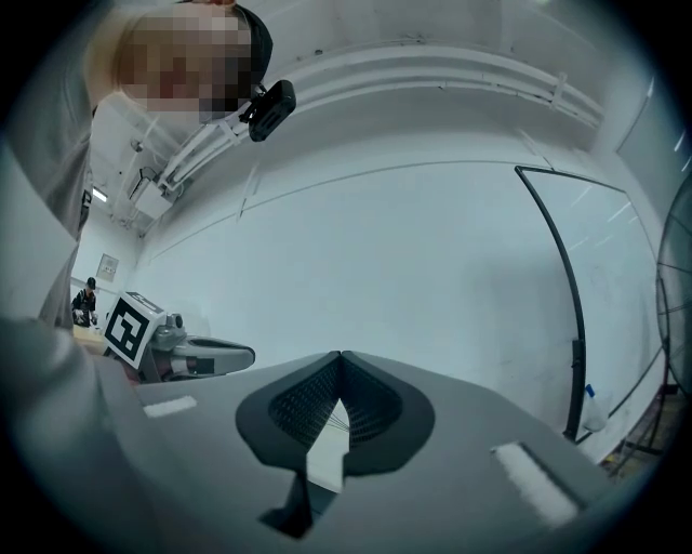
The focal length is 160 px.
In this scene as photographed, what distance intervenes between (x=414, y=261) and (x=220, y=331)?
1.131 meters

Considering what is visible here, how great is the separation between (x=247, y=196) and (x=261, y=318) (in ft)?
3.501

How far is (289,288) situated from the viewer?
77.7cm

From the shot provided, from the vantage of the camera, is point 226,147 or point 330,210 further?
point 226,147

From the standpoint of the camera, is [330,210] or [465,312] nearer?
[465,312]

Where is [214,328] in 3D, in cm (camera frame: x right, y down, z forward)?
(-80.8, 35.1, 84.4)

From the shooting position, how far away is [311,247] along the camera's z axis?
81.9 cm

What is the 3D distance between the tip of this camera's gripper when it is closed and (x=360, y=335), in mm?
550

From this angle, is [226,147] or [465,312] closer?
[465,312]

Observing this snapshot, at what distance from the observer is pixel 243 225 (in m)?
1.068

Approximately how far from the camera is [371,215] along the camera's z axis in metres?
0.785

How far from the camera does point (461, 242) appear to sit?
2.026 feet

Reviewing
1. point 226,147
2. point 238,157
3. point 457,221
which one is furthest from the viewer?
point 238,157

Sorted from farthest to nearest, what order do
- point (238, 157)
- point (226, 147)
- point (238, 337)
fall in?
1. point (238, 157)
2. point (226, 147)
3. point (238, 337)

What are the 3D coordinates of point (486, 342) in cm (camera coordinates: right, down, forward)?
(53.1, 26.1, 46.9)

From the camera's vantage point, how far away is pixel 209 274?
101.8 cm

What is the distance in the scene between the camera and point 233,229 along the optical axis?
3.587 feet

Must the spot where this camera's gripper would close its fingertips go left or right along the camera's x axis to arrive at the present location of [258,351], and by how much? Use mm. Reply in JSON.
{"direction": "left", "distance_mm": 412}

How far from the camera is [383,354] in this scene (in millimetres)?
569

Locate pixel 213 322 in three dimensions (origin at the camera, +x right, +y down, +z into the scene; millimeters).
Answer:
(-827, 322, 860)

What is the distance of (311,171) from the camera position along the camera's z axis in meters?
1.065

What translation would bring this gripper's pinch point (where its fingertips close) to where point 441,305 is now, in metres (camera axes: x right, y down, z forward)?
(0.382, 0.074, 0.459)

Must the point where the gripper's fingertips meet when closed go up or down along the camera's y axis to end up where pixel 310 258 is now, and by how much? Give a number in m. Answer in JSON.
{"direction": "up", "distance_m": 0.125}

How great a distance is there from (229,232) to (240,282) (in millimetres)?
504

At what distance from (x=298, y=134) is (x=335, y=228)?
146.1 cm

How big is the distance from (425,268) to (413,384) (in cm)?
64.5

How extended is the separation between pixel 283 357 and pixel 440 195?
43.00 inches
